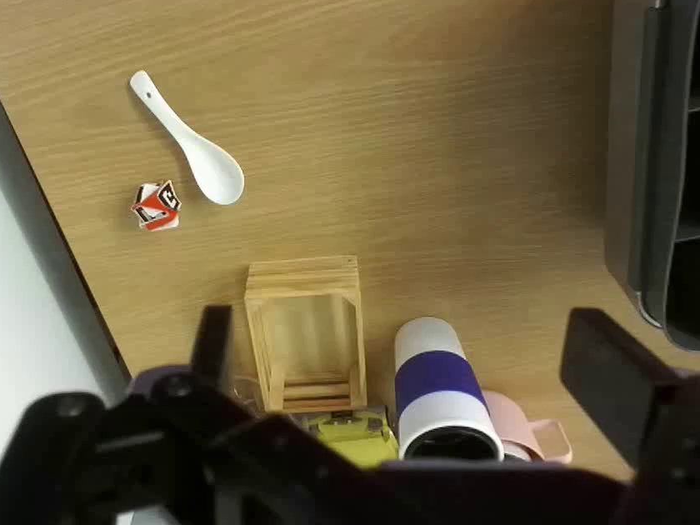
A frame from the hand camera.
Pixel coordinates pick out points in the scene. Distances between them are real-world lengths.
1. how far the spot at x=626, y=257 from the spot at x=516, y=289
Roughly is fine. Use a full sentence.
In the real scene, the spot at x=626, y=257 and the spot at x=516, y=289 are separated by 16 cm, point to point.
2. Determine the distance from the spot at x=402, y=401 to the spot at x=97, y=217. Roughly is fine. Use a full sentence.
A straight line from the spot at x=402, y=401 to the spot at x=97, y=217 would be 35 cm long.
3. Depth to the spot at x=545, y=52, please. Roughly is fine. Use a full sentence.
The spot at x=545, y=52 appears at a camera distance of 53 cm.
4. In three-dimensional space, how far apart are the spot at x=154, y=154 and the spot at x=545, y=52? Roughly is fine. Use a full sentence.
The distance of the spot at x=154, y=154 from the spot at x=545, y=52 is about 35 cm.
